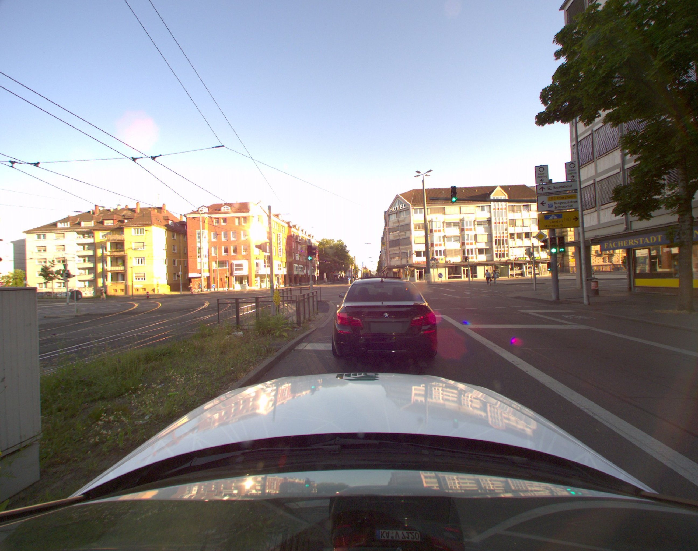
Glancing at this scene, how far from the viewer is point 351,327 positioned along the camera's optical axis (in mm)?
4097

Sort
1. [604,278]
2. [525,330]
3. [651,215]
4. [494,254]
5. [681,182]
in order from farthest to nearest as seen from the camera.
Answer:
[494,254] → [604,278] → [651,215] → [681,182] → [525,330]

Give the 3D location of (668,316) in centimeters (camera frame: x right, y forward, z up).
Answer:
(930, 773, -125)

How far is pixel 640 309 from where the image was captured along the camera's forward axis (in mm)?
9057

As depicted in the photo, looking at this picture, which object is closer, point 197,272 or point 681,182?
point 681,182

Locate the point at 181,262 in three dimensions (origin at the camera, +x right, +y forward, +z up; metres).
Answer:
(-43.14, 65.55, 2.71)

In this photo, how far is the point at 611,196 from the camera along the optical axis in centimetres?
1112

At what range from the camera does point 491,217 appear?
184 ft

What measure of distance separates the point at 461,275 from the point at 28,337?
60262 millimetres

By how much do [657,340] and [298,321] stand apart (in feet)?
27.8

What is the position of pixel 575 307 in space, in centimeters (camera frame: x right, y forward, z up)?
(892, 1052, -133)

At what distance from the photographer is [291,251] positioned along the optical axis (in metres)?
75.8

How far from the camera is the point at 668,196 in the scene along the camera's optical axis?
841 cm

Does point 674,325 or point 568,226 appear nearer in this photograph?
point 674,325

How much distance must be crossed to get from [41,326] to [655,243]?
717 inches

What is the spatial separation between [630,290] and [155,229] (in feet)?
242

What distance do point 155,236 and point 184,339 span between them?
65.4 metres

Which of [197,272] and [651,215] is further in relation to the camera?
[197,272]

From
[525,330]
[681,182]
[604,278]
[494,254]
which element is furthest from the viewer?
[494,254]

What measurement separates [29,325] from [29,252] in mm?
91630

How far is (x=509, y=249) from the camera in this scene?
5556 centimetres

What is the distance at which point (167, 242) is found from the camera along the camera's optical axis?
201ft

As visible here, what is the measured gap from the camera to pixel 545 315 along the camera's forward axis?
9164mm
